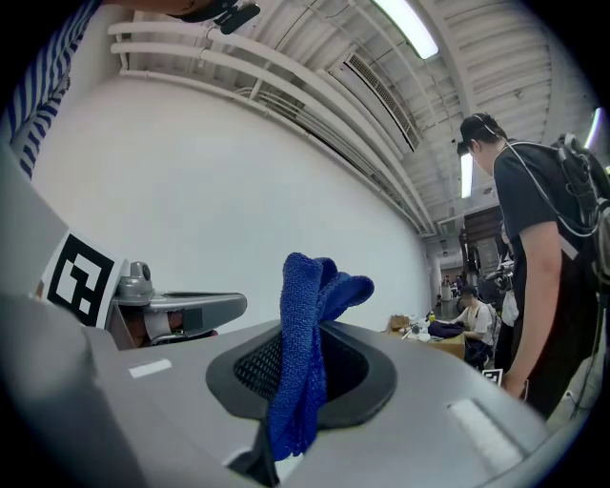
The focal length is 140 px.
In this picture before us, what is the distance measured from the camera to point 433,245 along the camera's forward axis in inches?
137.04

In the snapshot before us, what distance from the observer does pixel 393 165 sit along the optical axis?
4.755ft

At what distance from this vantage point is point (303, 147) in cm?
119.1

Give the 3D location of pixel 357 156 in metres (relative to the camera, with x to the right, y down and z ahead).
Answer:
(0.602, -1.068, 1.480)

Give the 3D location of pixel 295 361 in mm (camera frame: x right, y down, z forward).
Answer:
(-6, 67, 72)

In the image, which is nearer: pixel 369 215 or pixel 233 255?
pixel 233 255

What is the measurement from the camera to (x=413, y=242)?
2.757 meters

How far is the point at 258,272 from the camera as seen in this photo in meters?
0.727

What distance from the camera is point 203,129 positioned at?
2.138 feet

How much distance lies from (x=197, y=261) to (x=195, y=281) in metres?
0.090

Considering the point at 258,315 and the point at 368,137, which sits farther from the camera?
the point at 368,137

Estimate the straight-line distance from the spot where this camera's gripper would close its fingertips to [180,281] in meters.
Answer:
0.671

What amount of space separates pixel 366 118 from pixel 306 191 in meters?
0.964

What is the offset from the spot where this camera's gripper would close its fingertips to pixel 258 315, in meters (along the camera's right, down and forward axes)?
(-0.234, 0.287, 0.566)

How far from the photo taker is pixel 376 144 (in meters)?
1.222

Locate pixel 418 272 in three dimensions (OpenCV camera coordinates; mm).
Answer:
(2421, 524, 2640)

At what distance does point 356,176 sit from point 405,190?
95.6 centimetres

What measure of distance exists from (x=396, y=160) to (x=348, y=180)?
633 millimetres

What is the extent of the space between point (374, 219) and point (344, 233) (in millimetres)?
729

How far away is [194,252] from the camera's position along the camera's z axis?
56.2cm

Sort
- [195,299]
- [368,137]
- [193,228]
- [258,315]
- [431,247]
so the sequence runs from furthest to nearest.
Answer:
[431,247] > [368,137] > [258,315] > [193,228] > [195,299]

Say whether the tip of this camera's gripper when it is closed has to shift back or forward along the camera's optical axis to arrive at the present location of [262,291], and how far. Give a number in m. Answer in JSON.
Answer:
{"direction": "forward", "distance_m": 0.610}

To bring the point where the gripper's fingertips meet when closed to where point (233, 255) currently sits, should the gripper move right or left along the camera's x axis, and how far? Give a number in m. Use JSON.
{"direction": "left", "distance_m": 0.355}

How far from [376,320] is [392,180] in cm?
175.7

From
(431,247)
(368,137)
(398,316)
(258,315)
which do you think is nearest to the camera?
(258,315)

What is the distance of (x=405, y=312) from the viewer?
5.902ft
